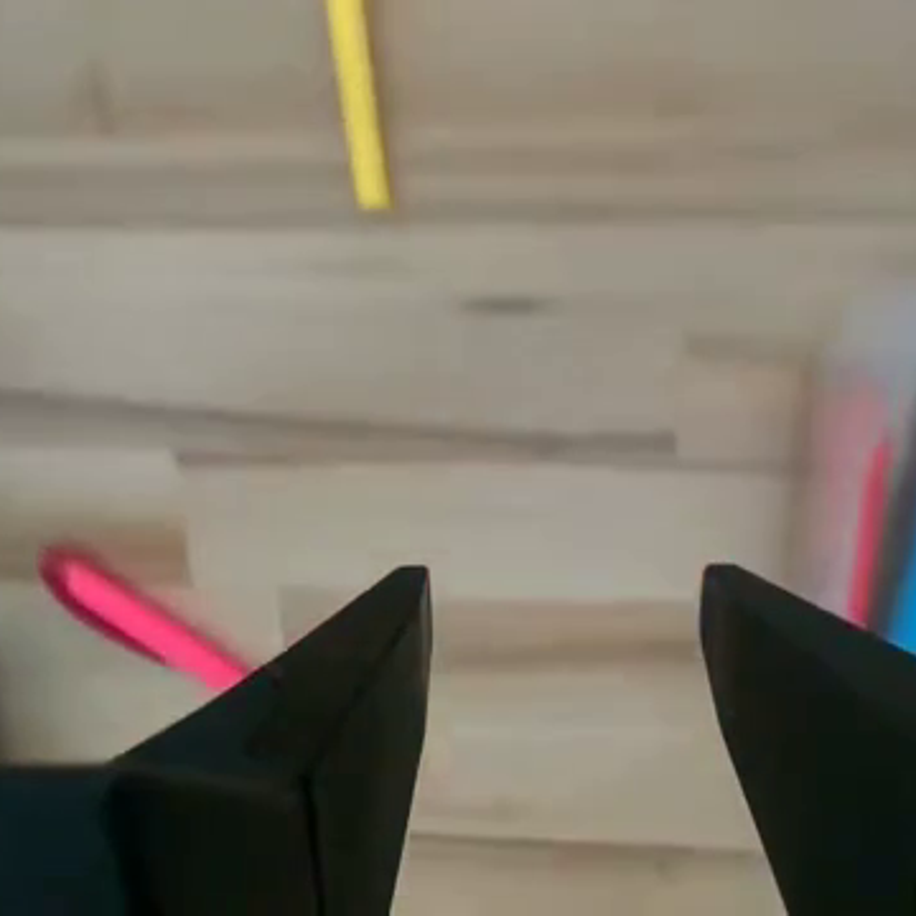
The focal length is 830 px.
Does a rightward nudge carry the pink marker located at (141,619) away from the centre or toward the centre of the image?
toward the centre
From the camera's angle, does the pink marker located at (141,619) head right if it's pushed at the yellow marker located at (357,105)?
yes
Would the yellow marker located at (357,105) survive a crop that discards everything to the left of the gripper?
no
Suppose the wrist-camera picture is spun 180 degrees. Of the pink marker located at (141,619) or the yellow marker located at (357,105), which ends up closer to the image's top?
the pink marker
